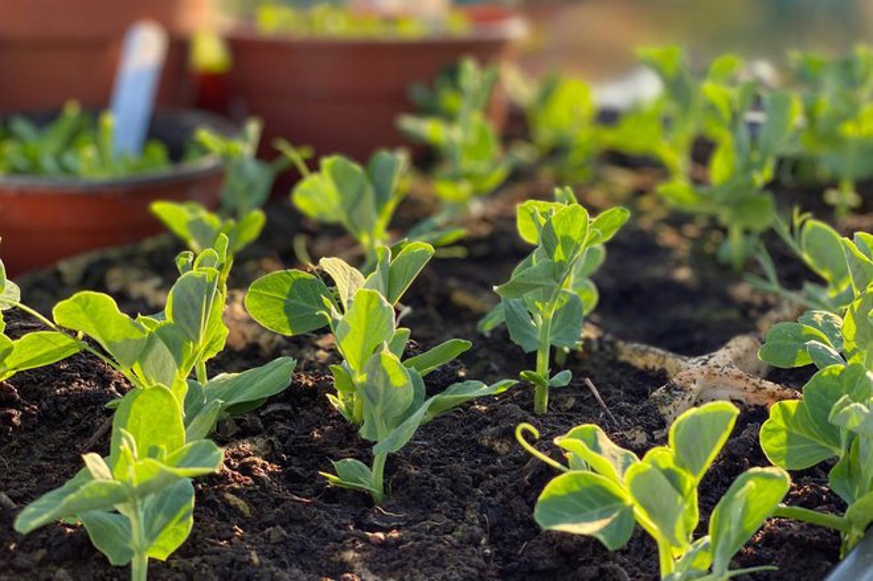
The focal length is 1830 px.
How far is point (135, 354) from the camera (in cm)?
55.8
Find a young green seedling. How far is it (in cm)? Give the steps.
Location: (368, 354)
Endpoints: (320, 264), (410, 438)
Size in pixels = sqrt((410 - 320)^2 + (438 - 264)^2) = 196 px
True size: about 6.2 cm
Depth = focal length * true size / size in pixels = 1830 * 6.2 / 196 = 57.9 cm
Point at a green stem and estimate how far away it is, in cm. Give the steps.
Location: (80, 342)
Endpoints: (19, 303), (138, 383)
Size in pixels = sqrt((138 - 19)^2 + (383 - 303)^2) = 143 px
True size: about 4.5 cm
Depth = focal length * true size / size in pixels = 1830 * 4.5 / 143 = 57.6 cm
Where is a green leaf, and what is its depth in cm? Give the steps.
Location: (70, 503)
Endpoints: (15, 520), (123, 486)
Size in pixels = sqrt((123 - 15)^2 + (520 - 486)^2) = 113 px
True size: about 3.1 cm
Depth = focal length * true size / size in pixels = 1830 * 3.1 / 113 = 50.2 cm
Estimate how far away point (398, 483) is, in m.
0.584
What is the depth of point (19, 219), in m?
0.841
